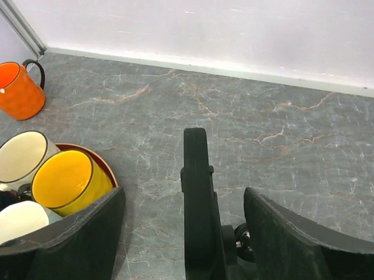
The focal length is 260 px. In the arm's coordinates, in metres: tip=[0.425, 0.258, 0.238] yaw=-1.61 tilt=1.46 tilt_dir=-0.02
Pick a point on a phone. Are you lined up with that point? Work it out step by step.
Phone: pixel (196, 217)
Going straight down, the gripper lands at: (216, 268)
Error right in the image ~ 0.011 m (as if seen from straight overhead; perspective puts the point's pixel left of the landing spot)
Error up in the image ~ -0.026 m (as if seen from straight overhead; perspective puts the point's pixel above the landing spot)
Image right, in the arm's axes = (cos(yaw), sin(yaw)) = (cos(-1.61), sin(-1.61)) = (-0.039, -0.999)
Image up, in the arm's axes = (-sin(yaw), cos(yaw)) = (0.999, -0.039)
Move = error right * image right + error up * image up = 0.011 * (-0.039, -0.999) + (-0.026) * (0.999, -0.039) = (-0.026, -0.010) m
Goal = tip + move = (0.425, 0.258) + (-0.026, -0.010) = (0.399, 0.248) m
Length of the move = sqrt((-0.026)**2 + (-0.010)**2) = 0.028 m
Lined up (within 0.02 m)? 0.028 >= 0.02, so no
